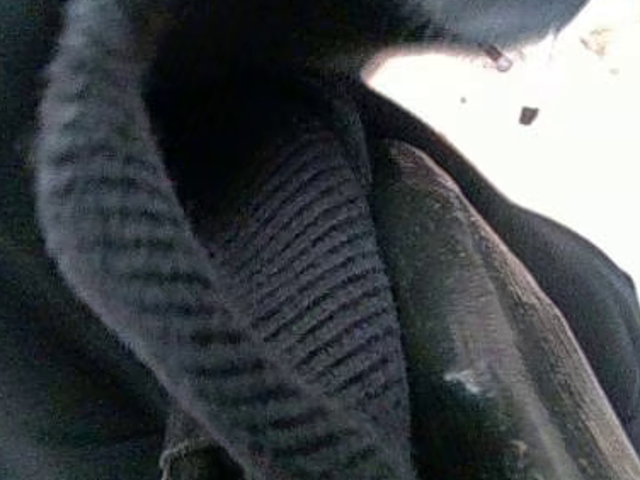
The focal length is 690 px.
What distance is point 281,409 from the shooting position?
0.061 meters

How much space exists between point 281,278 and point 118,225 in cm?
1.8

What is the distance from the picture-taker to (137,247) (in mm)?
65

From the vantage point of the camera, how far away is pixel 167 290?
6.4 cm

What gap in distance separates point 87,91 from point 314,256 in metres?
0.029

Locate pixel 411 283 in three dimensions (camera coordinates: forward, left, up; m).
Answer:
(0.061, -0.008, -0.004)

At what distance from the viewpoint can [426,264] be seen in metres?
0.061

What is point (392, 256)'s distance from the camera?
6.3cm

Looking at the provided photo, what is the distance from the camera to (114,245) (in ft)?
0.213

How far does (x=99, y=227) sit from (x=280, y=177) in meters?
0.018

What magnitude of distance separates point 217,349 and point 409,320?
0.017m

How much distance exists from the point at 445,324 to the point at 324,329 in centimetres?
1.0

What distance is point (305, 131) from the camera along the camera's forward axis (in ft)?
0.218

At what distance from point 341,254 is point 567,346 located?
2.1 centimetres

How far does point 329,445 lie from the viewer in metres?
0.062

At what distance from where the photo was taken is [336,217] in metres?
0.062

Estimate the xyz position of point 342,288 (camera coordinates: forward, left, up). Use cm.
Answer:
(6.0, -0.2, -0.4)

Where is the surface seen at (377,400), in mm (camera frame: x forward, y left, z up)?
(60, -5, -14)
